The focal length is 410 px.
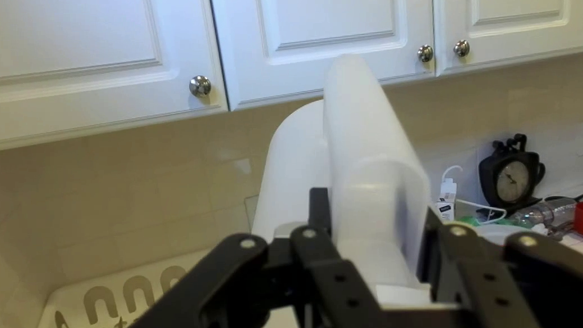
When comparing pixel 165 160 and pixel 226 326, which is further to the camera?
pixel 165 160

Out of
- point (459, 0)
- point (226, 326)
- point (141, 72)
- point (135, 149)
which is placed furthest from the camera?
point (135, 149)

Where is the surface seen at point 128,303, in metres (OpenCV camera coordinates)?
(-0.376, 0.321, 0.948)

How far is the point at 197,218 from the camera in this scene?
3.254 ft

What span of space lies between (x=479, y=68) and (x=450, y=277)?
0.763m

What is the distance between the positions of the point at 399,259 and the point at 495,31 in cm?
76.1

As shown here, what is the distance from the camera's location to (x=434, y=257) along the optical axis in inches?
4.36

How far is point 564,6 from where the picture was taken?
0.795 metres

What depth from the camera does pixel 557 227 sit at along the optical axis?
1.112m

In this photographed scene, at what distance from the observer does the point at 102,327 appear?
921 mm

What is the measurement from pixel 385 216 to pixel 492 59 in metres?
0.746

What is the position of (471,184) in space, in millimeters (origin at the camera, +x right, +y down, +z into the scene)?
(539, 61, 1236)

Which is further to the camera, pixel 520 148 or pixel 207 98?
pixel 520 148

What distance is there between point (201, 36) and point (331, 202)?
0.508 metres

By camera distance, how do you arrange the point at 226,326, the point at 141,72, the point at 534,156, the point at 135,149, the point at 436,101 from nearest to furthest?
1. the point at 226,326
2. the point at 141,72
3. the point at 135,149
4. the point at 436,101
5. the point at 534,156

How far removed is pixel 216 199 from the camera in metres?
0.996

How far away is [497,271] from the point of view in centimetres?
10.0

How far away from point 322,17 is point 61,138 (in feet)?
1.396

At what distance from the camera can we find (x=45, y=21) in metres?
0.540

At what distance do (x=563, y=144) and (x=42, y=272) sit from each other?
1488 millimetres

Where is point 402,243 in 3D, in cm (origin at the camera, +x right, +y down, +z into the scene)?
(3.8, 2.8, 14.2)

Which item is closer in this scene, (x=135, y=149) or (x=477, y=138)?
(x=135, y=149)

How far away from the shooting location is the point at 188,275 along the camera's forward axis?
0.346ft
